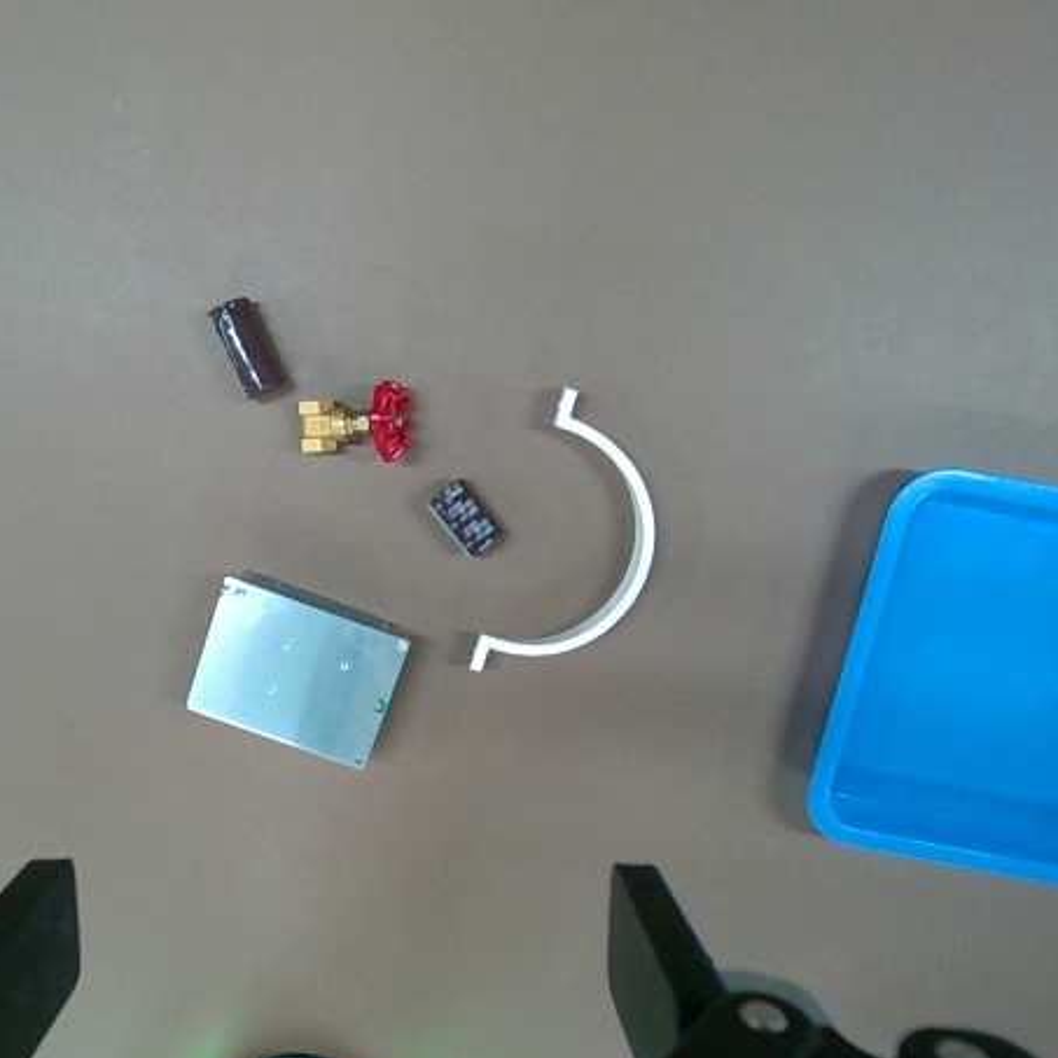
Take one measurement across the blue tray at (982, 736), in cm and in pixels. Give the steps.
True size ~ 26.2 cm
Edges: (969, 868), (1041, 487)
Size in pixels = sqrt((1041 - 969)**2 + (868 - 487)**2) = 388 px
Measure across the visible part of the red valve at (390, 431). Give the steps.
True size ~ 5.0 cm
Edges: (390, 381), (390, 461)
Size in pixels = 461 - 381 = 80 px
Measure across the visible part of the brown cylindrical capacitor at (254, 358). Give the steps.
True size ~ 6.5 cm
Edges: (228, 301), (272, 394)
Size in pixels = sqrt((272 - 228)**2 + (394 - 301)**2) = 103 px
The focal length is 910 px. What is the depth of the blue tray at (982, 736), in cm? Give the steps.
Depth = focal length * true size / size in pixels = 910 * 26.2 / 388 = 61.4 cm
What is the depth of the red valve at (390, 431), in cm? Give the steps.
Depth = focal length * true size / size in pixels = 910 * 5.0 / 80 = 56.9 cm
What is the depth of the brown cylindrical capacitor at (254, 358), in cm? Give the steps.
Depth = focal length * true size / size in pixels = 910 * 6.5 / 103 = 57.4 cm
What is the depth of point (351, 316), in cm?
60.0
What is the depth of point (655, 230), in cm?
58.0
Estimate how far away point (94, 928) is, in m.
0.693
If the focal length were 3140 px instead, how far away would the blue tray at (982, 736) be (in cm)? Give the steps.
Depth = focal length * true size / size in pixels = 3140 * 26.2 / 388 = 212.0 cm
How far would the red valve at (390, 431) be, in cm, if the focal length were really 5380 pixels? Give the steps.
Depth = focal length * true size / size in pixels = 5380 * 5.0 / 80 = 336.2 cm
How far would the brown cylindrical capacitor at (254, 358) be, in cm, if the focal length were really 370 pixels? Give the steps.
Depth = focal length * true size / size in pixels = 370 * 6.5 / 103 = 23.3 cm
